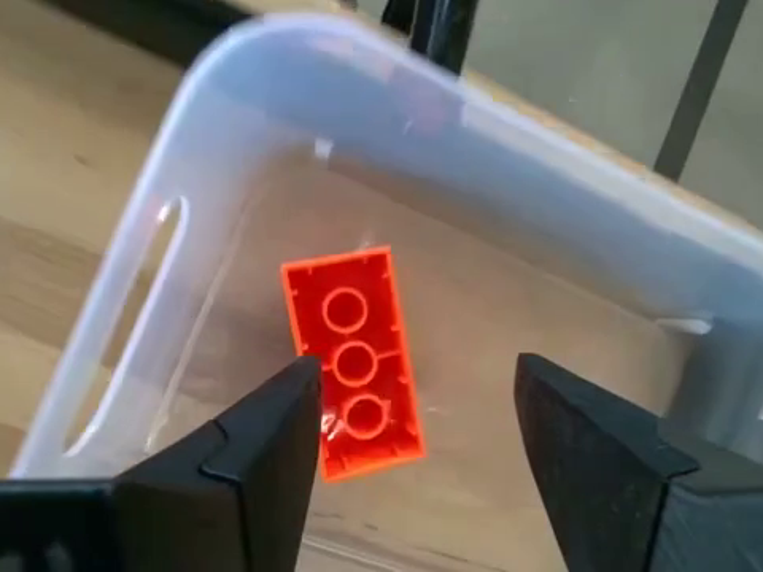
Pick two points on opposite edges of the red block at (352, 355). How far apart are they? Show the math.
Real size ≈ 6.5 cm
Opposite edges: (334, 255), (373, 469)
Size in the image = √((373 − 334)² + (469 − 255)²) = 218 px
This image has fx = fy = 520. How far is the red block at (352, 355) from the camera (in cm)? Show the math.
Depth = focal length × real size ÷ size in the image = 520 × 6.5 ÷ 218 = 15.5 cm
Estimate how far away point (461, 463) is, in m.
0.190
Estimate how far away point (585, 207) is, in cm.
14.5
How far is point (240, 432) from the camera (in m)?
0.070
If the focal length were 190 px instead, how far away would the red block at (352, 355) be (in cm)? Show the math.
Depth = focal length × real size ÷ size in the image = 190 × 6.5 ÷ 218 = 5.7 cm
